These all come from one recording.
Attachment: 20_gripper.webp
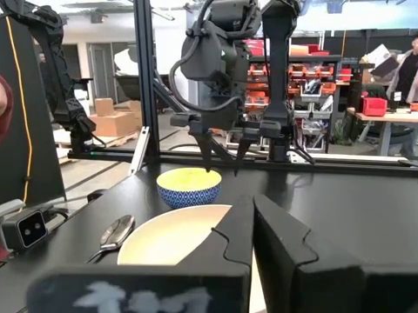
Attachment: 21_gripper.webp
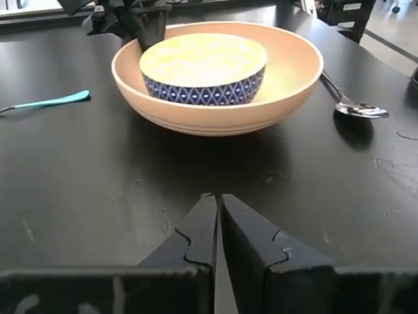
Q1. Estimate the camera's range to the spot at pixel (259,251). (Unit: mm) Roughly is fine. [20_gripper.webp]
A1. 86 mm

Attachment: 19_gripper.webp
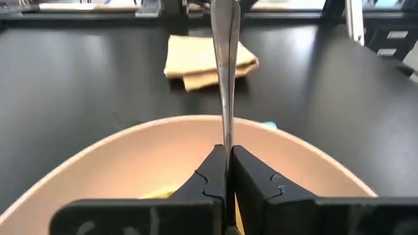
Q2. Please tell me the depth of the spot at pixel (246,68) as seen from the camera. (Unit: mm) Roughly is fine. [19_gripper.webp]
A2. 282 mm

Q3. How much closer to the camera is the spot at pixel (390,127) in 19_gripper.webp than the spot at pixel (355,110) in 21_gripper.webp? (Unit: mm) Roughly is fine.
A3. 90 mm

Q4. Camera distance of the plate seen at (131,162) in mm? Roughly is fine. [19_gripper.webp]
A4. 156 mm

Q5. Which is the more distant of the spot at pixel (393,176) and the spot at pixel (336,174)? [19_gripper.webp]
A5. The spot at pixel (393,176)

